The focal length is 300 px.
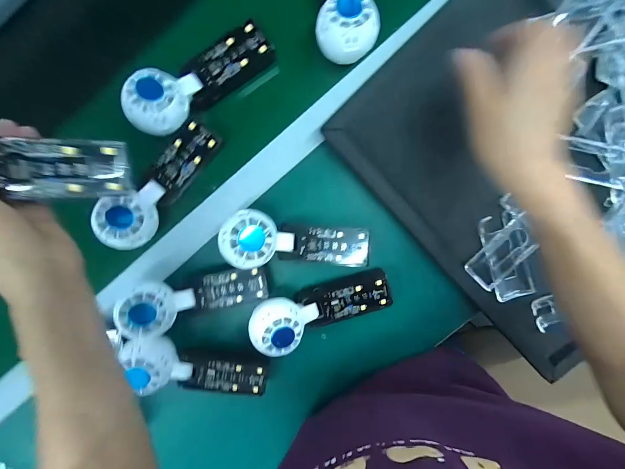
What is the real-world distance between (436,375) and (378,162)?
23.5cm

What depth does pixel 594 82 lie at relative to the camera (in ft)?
1.041

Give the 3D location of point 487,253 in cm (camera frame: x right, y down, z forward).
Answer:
(21.1, 2.2, 35.9)

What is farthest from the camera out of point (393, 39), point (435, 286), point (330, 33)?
point (435, 286)

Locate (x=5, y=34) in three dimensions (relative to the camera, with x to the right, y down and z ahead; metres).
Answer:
(-0.543, -0.355, 0.530)

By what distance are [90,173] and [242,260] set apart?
15.0 cm

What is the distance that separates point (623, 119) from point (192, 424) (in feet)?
1.969

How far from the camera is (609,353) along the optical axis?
0.228 metres

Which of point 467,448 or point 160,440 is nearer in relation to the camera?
point 467,448

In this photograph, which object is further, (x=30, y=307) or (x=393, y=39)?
(x=393, y=39)

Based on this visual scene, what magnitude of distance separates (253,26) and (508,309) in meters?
0.447

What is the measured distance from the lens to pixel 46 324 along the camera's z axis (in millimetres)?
210

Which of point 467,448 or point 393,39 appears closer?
point 467,448

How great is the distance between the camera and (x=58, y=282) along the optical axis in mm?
215

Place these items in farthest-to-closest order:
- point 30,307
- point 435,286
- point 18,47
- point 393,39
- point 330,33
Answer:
point 18,47 → point 435,286 → point 393,39 → point 330,33 → point 30,307

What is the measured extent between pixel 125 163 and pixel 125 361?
218mm

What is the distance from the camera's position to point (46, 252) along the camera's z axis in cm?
21.4

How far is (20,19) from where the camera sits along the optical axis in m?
0.549

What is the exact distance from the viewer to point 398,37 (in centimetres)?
34.2

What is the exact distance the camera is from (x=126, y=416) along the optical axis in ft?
0.793

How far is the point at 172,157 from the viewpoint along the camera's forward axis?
13.37 inches

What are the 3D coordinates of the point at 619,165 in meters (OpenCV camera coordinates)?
(0.340, -0.076, 0.331)

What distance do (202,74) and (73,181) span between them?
18.2 centimetres
